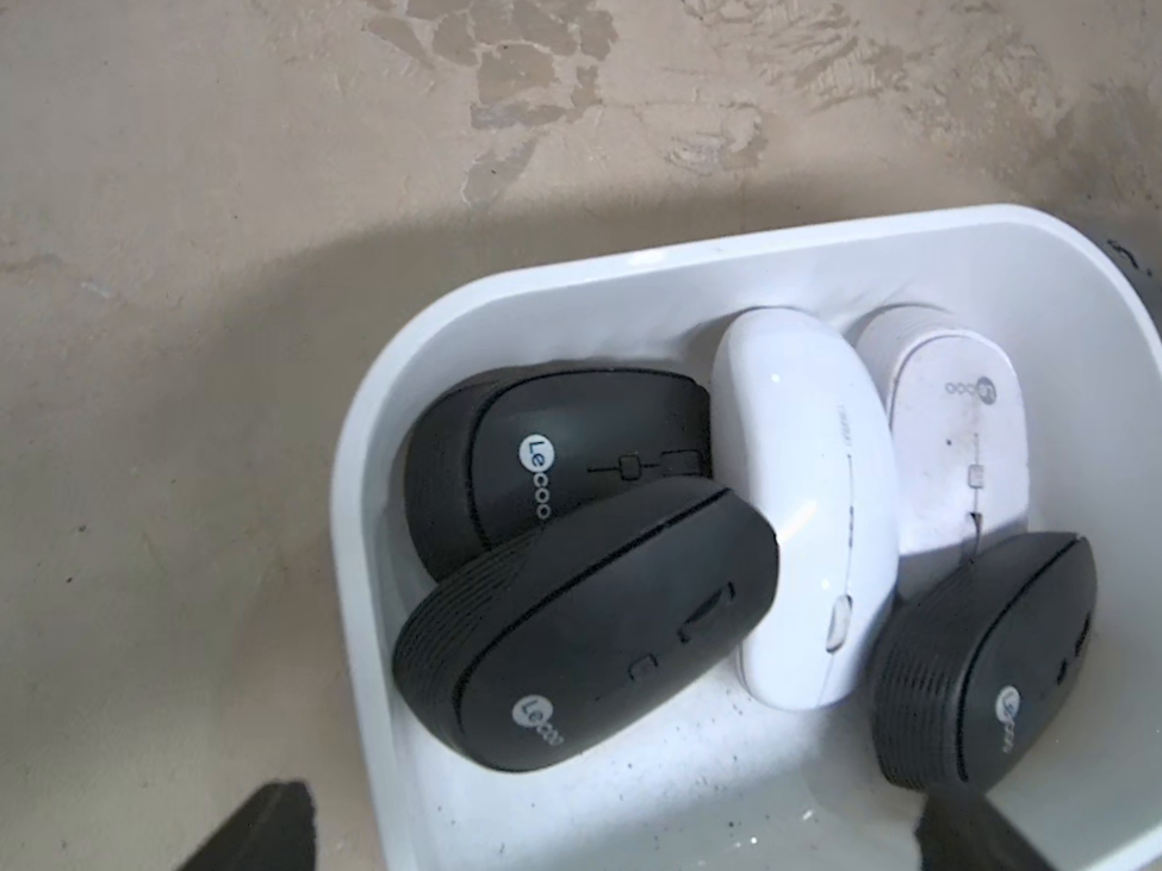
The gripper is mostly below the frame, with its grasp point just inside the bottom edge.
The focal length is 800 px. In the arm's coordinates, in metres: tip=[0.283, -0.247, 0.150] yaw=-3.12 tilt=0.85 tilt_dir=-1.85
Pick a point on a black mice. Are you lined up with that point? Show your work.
Black mice: pixel (583, 629)
Where the gripper would land if it went straight down: (499, 754)
Gap right in the picture ≈ 0.014 m
Gap up in the picture ≈ 0.025 m
Picture right, in the arm's axes = (cos(yaw), sin(yaw)) = (cos(-3.12), sin(-3.12)) = (-1.000, -0.022)
Picture up, in the arm's axes = (-sin(yaw), cos(yaw)) = (0.022, -1.000)
Move = gap right × picture right + gap up × picture up = 0.014 × (-1.000, -0.022) + 0.025 × (0.022, -1.000) = (-0.013, -0.025) m
Target = tip + move = (0.283, -0.247) + (-0.013, -0.025) = (0.270, -0.272) m
Distance to move = √((-0.013)² + (-0.025)²) = 0.028 m
Lined up (within 0.02 m)? 0.028 ≥ 0.02, so no
